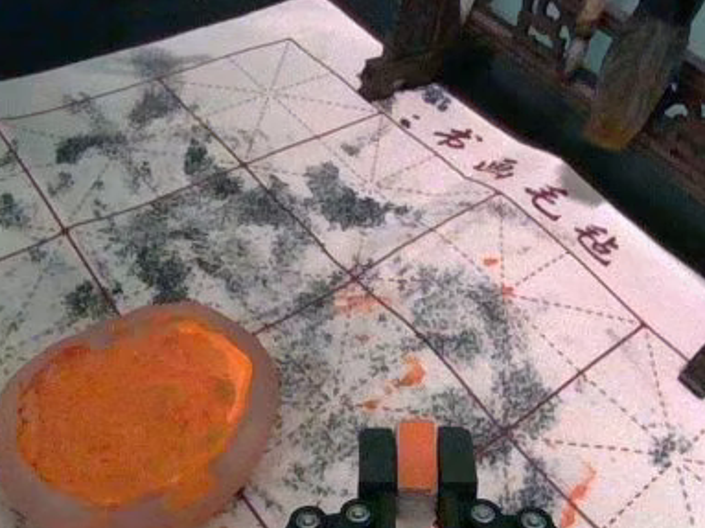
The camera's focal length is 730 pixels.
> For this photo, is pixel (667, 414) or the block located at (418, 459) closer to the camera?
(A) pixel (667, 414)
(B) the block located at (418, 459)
B
